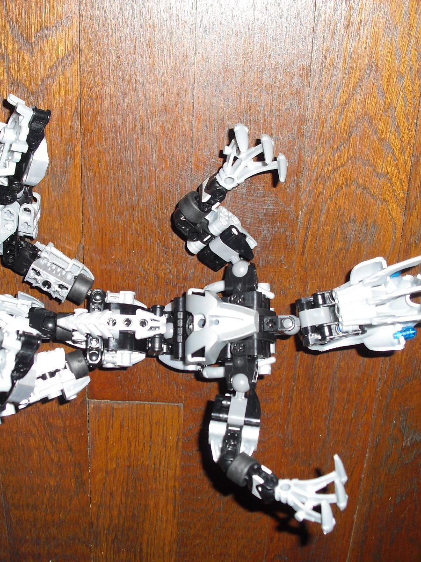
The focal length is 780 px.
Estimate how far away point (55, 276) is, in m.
0.390
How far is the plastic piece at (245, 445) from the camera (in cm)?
39.8
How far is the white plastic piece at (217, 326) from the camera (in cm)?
38.3
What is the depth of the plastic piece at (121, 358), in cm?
39.9
